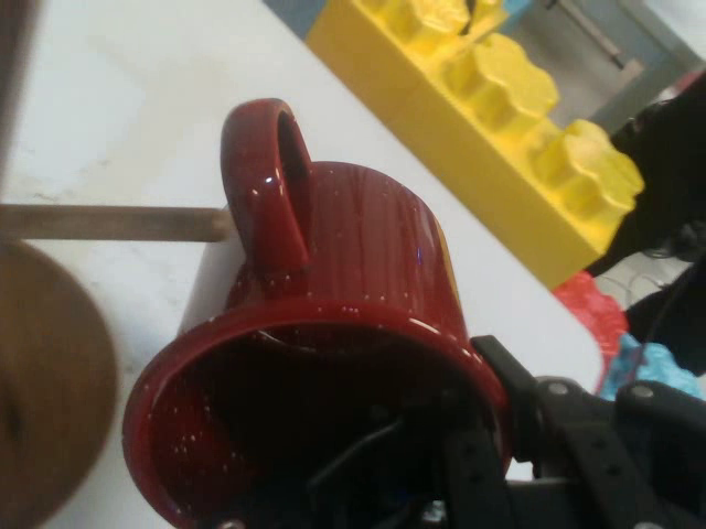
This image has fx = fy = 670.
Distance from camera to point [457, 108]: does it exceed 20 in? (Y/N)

Y

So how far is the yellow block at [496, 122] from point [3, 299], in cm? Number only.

61.9

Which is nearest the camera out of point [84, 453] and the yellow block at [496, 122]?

point [84, 453]

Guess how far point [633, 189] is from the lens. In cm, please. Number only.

81.6

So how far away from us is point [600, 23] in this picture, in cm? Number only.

113.7

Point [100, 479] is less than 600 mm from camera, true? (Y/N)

Y

